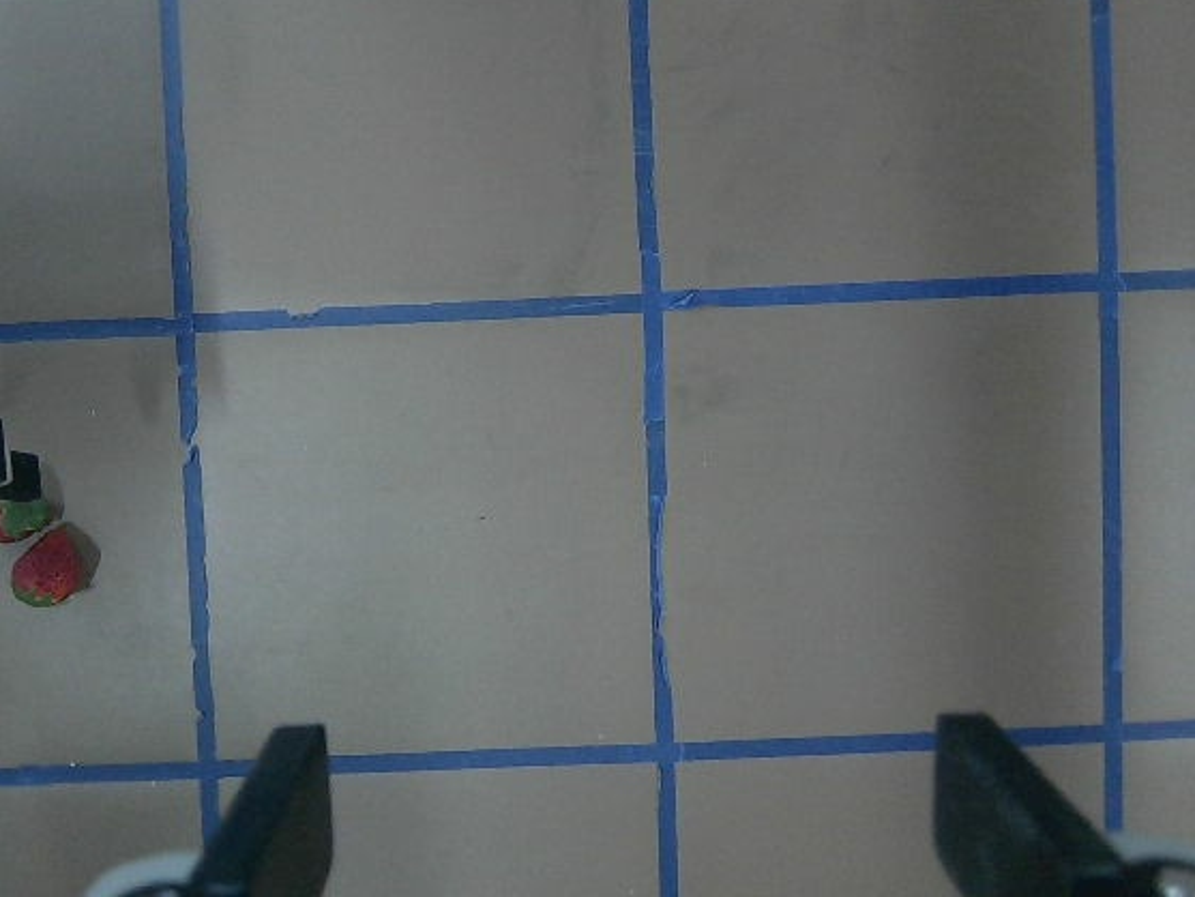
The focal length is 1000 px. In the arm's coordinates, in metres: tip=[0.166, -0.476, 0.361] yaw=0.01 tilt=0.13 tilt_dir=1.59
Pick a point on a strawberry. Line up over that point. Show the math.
Strawberry: at (48, 574)
Spot straight below the gripper: (583, 509)
Offset right in the image ≈ -0.271 m
Offset up in the image ≈ -0.025 m
Image right, in the arm's axes = (cos(yaw), sin(yaw)) = (cos(0.01), sin(0.01)) = (1.000, 0.010)
Image up, in the arm's axes = (-sin(yaw), cos(yaw)) = (-0.010, 1.000)
Move = offset right × image right + offset up × image up = -0.271 × (1.000, 0.010) + (-0.025) × (-0.010, 1.000) = (-0.271, -0.028) m
New position = tip + move = (0.166, -0.476) + (-0.271, -0.028) = (-0.105, -0.504) m
Length of the move = √((-0.271)² + (-0.028)²) = 0.272 m
Lined up already (within 0.02 m)? 0.272 ≥ 0.02, so no
